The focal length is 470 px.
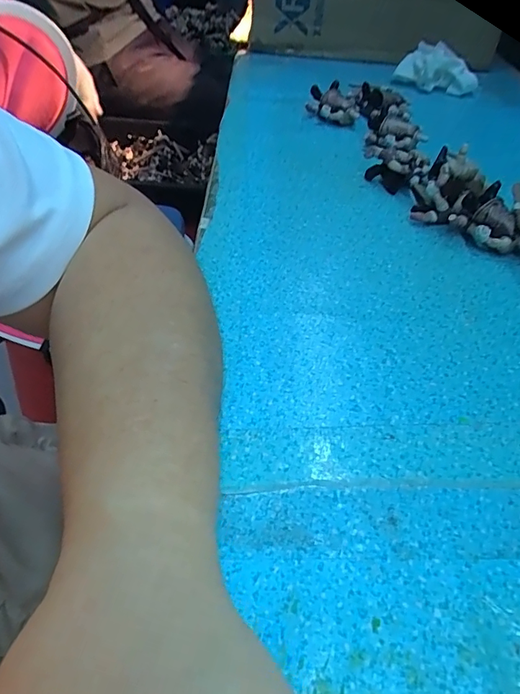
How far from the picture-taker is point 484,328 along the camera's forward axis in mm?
296

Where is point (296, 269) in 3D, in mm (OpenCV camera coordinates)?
(27, -56, 337)

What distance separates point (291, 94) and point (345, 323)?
0.391 m

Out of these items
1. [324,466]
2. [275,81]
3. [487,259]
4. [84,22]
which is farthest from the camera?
[84,22]

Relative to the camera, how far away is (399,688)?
0.165 metres

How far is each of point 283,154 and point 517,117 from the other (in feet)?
1.007

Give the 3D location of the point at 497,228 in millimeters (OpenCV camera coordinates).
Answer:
(173, -87, 339)

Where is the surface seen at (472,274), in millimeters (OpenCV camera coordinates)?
(153, -53, 335)

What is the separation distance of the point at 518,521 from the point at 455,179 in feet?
0.831

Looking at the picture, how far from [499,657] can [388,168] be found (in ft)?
1.191

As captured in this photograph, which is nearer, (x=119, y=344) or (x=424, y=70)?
(x=119, y=344)

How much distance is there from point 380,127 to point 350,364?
0.305 metres

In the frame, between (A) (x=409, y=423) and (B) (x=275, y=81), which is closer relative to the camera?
(A) (x=409, y=423)

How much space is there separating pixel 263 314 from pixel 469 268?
0.525 ft

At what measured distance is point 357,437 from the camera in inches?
9.38

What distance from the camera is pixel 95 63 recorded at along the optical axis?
1068 mm

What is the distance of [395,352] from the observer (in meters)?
0.280

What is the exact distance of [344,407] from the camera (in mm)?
251

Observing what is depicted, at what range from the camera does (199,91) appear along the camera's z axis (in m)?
1.059

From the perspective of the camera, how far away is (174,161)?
3.444 ft

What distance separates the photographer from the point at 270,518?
8.13 inches

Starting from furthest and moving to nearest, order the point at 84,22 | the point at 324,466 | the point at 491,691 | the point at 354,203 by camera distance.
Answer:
the point at 84,22 → the point at 354,203 → the point at 324,466 → the point at 491,691

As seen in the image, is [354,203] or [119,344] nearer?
[119,344]
